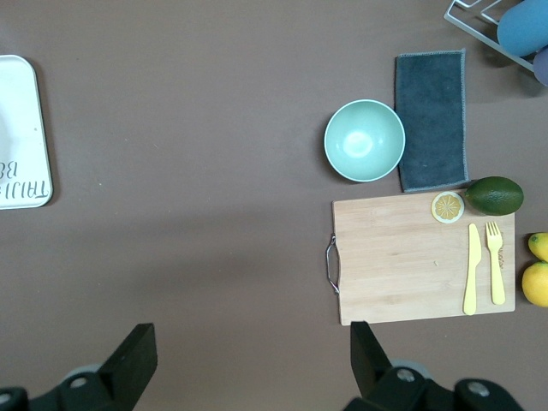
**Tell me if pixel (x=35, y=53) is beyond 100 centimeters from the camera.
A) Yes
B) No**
B)

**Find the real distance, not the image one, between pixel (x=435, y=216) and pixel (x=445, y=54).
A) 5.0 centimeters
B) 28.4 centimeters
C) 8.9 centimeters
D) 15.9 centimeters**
B)

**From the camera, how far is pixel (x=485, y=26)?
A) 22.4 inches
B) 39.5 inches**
A)

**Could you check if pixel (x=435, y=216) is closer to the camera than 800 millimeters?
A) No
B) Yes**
B)

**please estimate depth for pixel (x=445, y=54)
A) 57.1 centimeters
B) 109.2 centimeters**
A)

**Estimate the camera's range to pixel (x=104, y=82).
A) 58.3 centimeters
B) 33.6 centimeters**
A)

